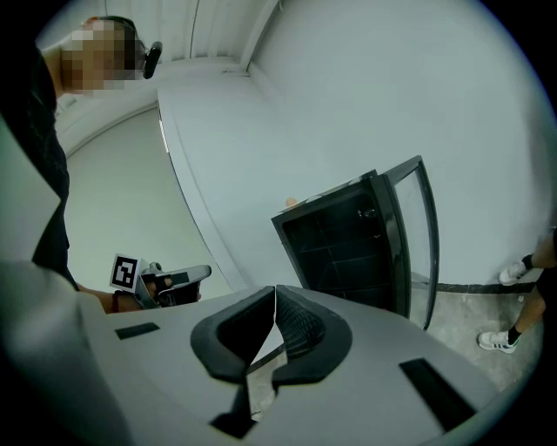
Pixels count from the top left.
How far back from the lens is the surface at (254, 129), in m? 0.981
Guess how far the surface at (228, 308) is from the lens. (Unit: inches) 2.7
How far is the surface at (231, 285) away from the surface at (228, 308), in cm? 82.9
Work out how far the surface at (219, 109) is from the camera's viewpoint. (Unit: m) 0.874
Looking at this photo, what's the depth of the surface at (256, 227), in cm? 88.6
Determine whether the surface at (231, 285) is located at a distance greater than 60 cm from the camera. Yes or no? Yes
